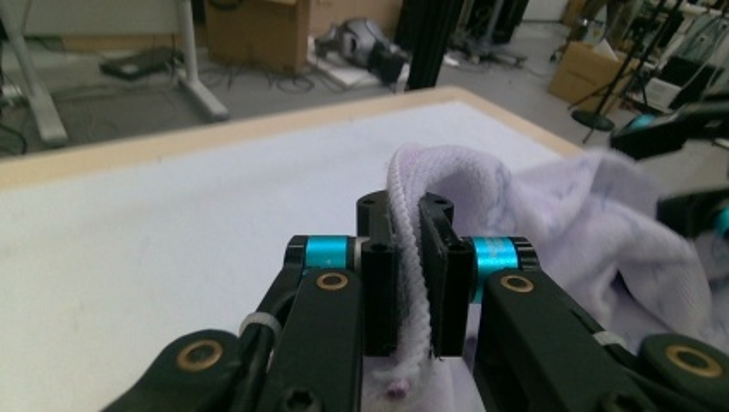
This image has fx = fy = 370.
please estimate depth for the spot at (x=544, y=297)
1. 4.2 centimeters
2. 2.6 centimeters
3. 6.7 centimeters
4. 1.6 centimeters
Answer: 3. 6.7 centimeters
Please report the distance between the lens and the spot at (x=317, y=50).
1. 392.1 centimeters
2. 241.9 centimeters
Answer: 2. 241.9 centimeters
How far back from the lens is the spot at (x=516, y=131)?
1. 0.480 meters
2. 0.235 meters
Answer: 1. 0.480 meters
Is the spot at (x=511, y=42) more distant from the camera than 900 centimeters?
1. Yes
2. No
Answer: 2. No
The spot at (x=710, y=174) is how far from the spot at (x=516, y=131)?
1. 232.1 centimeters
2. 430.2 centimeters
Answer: 1. 232.1 centimeters
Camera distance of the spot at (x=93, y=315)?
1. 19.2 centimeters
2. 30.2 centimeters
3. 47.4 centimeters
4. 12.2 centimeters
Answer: 1. 19.2 centimeters
